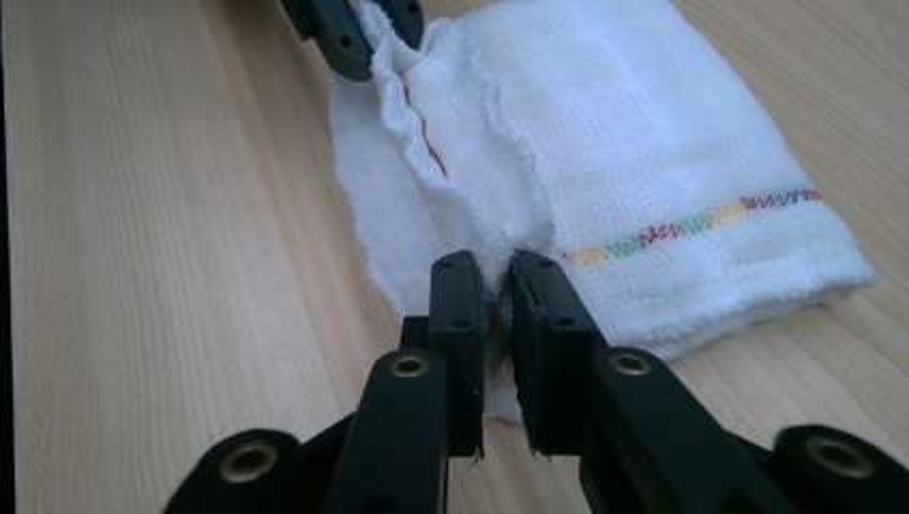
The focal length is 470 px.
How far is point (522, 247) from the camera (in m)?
0.105
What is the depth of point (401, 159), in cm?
11.8
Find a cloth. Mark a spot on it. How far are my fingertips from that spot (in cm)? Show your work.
Where the fingertips would meet: pixel (490, 283), depth ≈ 11.2 cm
Cloth: pixel (562, 135), depth ≈ 12.8 cm
Forward = object depth − fingertip depth = 12.8 − 11.2 = 1.6 cm
Right of the fingertips ≈ 2.1 cm
Down from the fingertips ≈ -4.0 cm
Straight-line distance = √(forward² + right² + down²) = √(1.6² + 2.1² + (-4.0)²) = 4.8 cm
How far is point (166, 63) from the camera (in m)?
0.194
